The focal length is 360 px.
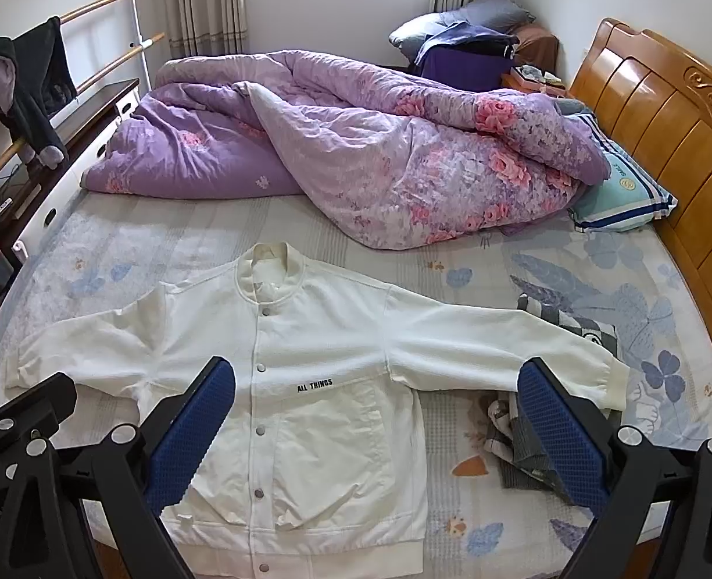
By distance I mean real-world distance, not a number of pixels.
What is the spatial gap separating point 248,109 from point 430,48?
4.508 feet

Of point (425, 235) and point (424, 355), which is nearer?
point (424, 355)

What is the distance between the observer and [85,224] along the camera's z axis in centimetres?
86.2

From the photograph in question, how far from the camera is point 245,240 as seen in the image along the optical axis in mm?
846

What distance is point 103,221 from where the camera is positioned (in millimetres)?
871

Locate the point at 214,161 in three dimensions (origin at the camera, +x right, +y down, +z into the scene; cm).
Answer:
(-40.3, -35.2, 91.3)

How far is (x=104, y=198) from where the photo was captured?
0.93 m

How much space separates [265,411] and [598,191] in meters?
1.09

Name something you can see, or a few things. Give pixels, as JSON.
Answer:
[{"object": "grey cloth", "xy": [534, 441]}]

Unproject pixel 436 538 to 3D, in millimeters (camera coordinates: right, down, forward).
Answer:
(121, 403, 466)

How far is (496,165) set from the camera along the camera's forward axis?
0.81 metres

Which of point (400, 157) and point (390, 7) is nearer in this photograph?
point (400, 157)

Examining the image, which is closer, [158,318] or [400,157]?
[158,318]

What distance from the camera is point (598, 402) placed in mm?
500

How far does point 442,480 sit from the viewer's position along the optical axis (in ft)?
1.73

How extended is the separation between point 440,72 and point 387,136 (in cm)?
132.9

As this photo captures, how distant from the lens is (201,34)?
7.911 feet

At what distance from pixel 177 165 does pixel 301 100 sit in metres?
0.54
